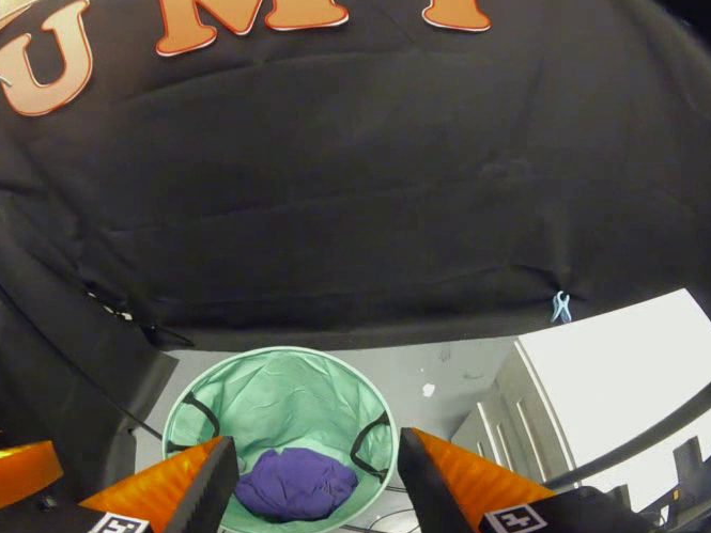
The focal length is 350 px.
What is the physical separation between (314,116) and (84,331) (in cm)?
101.5

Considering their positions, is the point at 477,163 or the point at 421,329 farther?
the point at 421,329

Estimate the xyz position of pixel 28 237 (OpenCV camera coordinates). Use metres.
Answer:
(-0.902, -0.128, 0.625)

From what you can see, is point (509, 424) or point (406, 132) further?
point (406, 132)

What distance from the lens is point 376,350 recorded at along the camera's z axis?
1408 millimetres

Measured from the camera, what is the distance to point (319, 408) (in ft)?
2.463

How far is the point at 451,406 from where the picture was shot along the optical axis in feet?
3.955

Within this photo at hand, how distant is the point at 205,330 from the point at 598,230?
1.536 meters

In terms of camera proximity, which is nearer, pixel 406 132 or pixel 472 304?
pixel 406 132

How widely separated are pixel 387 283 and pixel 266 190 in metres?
0.532

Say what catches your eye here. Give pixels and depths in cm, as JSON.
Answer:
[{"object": "hamper", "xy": [273, 403], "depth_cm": 70.1}, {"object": "garment", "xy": [296, 485], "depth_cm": 62.0}]

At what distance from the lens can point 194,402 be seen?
1.746 feet

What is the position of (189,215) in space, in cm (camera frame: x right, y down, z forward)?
(-41.9, -15.9, 79.7)

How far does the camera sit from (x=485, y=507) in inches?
2.93

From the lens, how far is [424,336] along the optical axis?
4.533 ft

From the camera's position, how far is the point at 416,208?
2.968 ft

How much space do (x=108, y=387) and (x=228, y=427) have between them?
0.810 meters

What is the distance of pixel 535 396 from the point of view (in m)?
0.447
